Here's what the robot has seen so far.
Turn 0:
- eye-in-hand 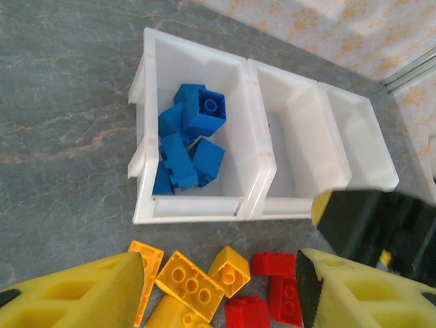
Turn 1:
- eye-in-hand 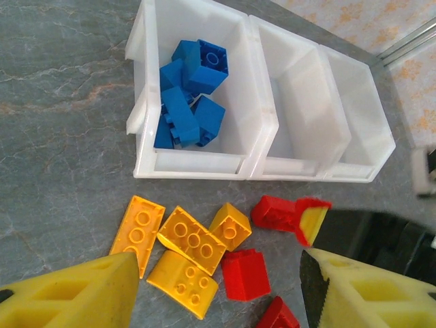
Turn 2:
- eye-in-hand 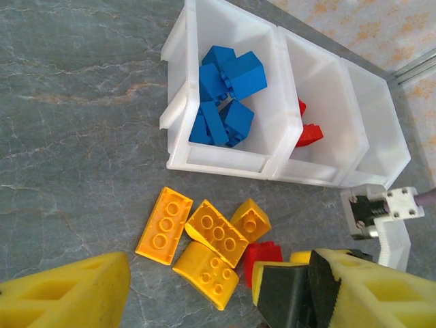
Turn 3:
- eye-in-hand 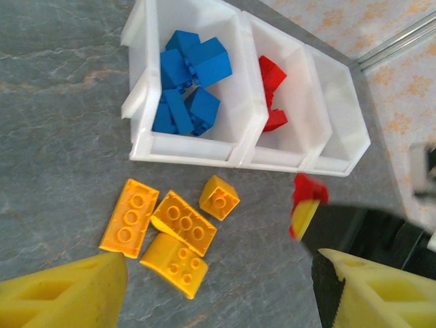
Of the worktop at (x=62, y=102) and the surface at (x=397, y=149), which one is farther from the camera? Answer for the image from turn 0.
the surface at (x=397, y=149)

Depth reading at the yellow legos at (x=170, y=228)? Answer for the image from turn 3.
~9.9 inches

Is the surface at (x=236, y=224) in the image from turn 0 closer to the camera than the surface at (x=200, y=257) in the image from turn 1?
no

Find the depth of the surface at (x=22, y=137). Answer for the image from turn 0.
~9.6 inches

